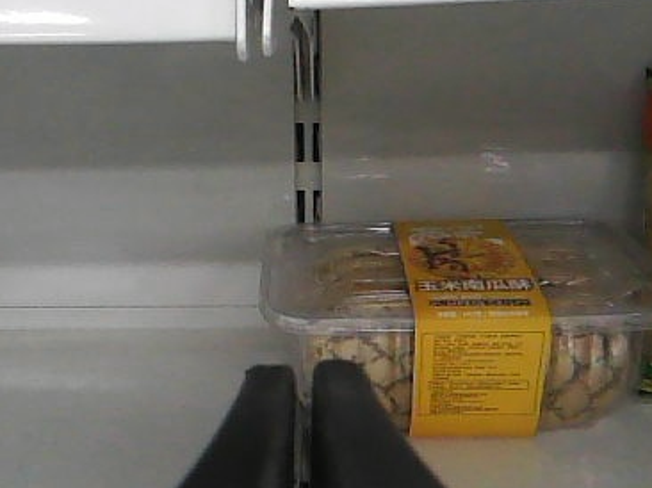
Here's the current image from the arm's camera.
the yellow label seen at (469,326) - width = 7.3 cm
